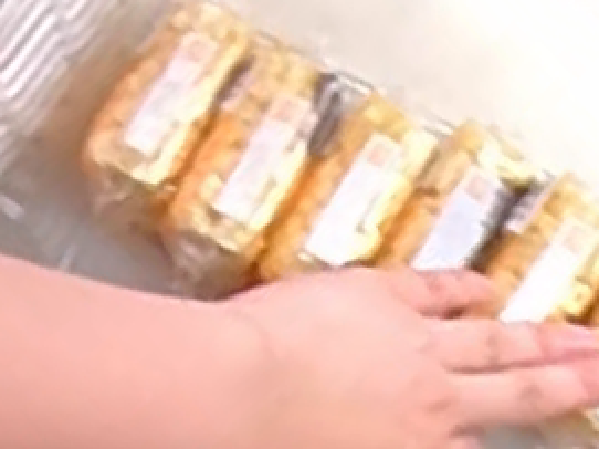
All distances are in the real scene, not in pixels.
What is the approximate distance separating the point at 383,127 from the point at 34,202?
161 millimetres

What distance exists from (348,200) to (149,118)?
73 millimetres

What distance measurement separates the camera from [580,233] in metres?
0.462

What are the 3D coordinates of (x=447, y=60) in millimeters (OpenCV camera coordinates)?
(56, -62, 526)

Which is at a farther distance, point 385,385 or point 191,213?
point 191,213

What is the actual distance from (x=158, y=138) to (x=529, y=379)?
0.490 ft

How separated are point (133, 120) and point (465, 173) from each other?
115 mm

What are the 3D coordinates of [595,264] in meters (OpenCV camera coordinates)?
(0.099, 0.013, 0.461)

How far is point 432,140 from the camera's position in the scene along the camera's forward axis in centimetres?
48.6

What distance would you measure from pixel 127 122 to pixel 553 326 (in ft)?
0.521

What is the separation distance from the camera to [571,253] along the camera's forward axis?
1.507 feet

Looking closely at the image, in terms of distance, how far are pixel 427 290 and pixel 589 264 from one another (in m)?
0.066

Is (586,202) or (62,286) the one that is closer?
(62,286)

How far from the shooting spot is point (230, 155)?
475 millimetres

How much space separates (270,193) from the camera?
0.469m

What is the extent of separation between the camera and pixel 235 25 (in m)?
0.494

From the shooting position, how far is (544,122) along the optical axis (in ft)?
1.761

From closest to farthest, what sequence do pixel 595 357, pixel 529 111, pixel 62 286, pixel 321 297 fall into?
pixel 62 286
pixel 321 297
pixel 595 357
pixel 529 111

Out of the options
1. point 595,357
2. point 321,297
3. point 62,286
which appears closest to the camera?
point 62,286

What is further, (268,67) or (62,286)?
(268,67)

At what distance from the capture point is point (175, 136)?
0.478 m

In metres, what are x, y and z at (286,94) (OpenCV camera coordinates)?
(-0.005, -0.045, 0.482)

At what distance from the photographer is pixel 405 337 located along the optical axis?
405 mm
